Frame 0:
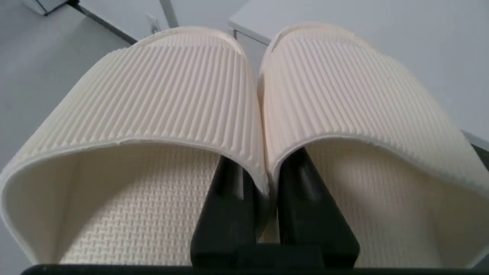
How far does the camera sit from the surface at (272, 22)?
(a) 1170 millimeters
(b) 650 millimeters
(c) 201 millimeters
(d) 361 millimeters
d
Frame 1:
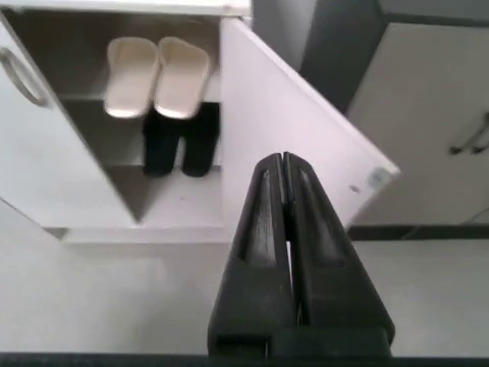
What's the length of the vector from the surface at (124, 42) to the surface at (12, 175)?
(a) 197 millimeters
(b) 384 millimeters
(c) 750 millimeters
b
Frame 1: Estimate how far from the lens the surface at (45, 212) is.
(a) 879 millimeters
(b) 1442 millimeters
a
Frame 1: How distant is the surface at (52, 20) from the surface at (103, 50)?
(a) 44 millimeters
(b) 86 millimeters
b
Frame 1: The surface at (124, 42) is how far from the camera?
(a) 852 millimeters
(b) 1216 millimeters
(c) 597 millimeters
c
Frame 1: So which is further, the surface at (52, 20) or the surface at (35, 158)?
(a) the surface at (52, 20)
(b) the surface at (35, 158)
b
